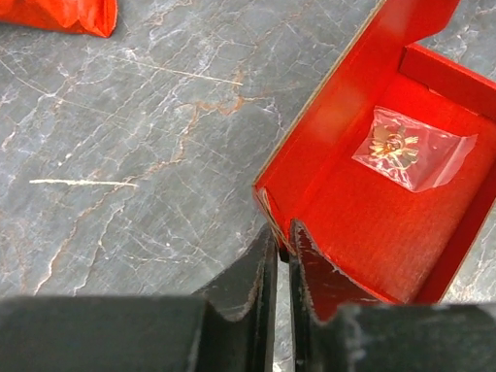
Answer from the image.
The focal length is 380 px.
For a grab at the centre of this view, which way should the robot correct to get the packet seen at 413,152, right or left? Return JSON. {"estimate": "right"}
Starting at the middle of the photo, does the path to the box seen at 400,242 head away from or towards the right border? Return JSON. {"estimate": "towards"}
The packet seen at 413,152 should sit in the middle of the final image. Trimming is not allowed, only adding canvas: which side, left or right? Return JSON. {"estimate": "right"}
